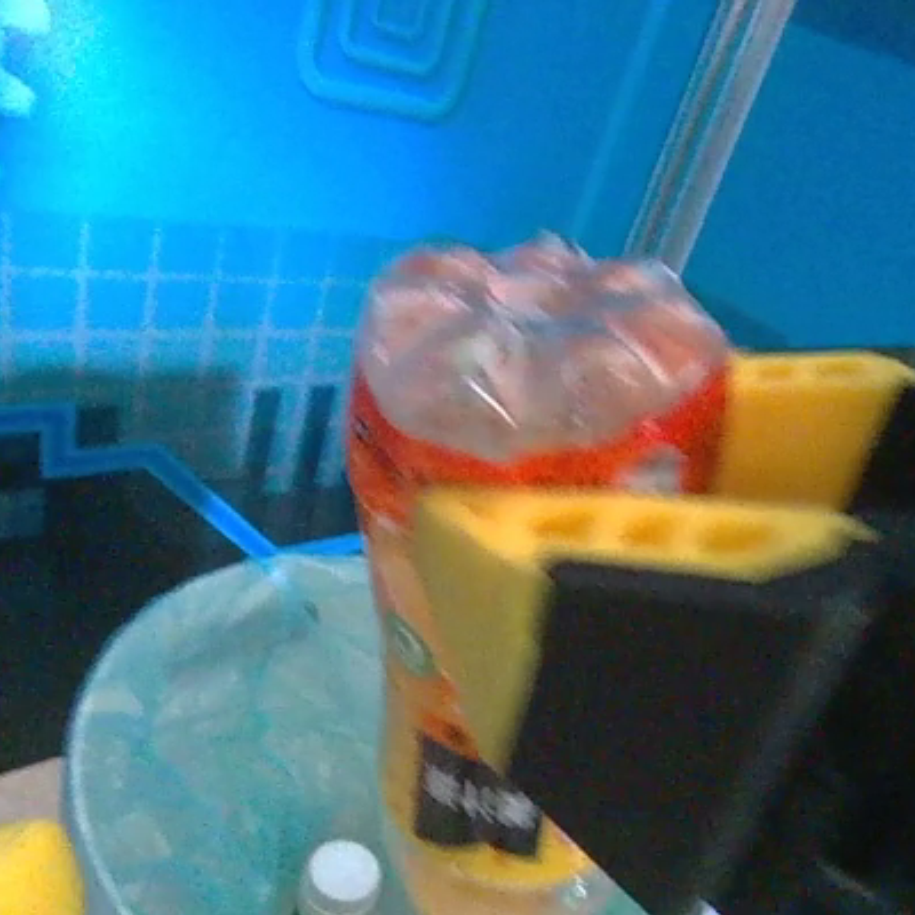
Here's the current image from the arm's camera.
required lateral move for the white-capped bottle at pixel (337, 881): left
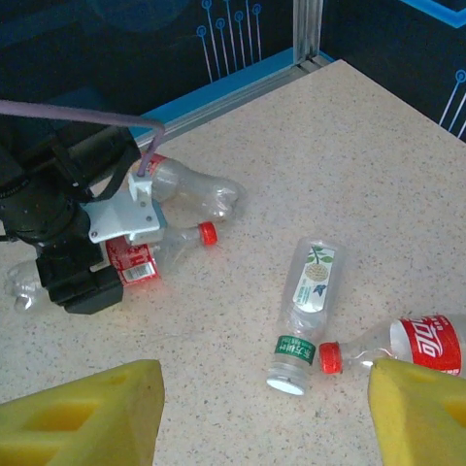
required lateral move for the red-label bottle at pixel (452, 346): right
